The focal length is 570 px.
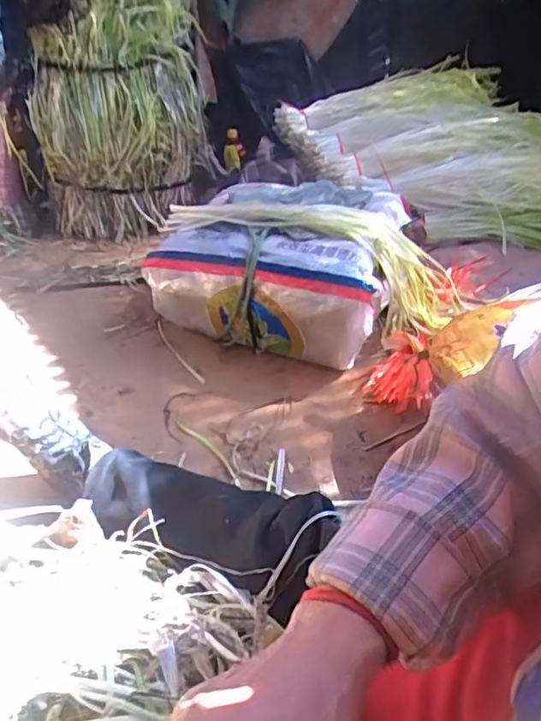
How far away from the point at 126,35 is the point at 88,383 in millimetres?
938

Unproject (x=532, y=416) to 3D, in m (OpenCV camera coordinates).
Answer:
(0.132, 0.028, 0.288)

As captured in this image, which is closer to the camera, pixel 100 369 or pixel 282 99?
pixel 100 369

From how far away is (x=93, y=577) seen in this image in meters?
0.591

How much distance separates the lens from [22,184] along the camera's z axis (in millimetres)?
1530

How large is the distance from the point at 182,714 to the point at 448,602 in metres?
0.126

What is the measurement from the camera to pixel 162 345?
3.597 ft

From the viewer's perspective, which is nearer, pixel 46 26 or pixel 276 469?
pixel 276 469

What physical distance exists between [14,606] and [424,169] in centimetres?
125.5

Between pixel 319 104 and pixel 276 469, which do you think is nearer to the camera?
pixel 276 469

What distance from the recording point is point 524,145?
56.87 inches

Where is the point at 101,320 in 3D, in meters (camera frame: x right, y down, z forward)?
(-0.352, -0.083, 1.189)

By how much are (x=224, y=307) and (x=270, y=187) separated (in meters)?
0.324

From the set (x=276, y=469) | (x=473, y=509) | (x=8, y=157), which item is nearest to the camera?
(x=473, y=509)

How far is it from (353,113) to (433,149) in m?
0.358

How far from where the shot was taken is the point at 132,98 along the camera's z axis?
1.459 m

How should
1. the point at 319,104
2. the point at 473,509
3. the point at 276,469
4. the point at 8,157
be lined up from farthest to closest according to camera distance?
the point at 319,104 > the point at 8,157 > the point at 276,469 > the point at 473,509

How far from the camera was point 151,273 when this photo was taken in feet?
3.306

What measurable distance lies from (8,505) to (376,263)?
2.209 ft

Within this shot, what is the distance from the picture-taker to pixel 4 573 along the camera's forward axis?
1.953 ft

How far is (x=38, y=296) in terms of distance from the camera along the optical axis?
1294 mm

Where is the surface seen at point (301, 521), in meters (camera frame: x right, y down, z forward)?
(0.028, 0.142, 0.504)

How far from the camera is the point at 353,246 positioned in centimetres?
92.8
